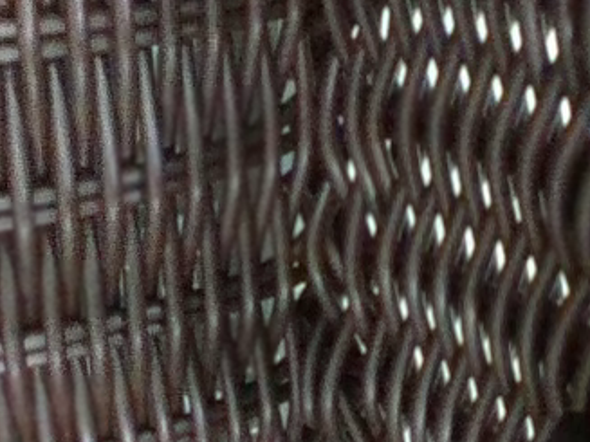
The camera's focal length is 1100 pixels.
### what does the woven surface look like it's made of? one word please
wicker

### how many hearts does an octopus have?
an octopus has three hearts.

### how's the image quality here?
grainy and a bit soft

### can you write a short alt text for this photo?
a close-up of dark brown woven strands with light showing through the gaps.

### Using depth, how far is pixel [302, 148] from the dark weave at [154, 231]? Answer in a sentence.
Pixel [302, 148] and the dark weave at [154, 231] are 2.9 cm apart.

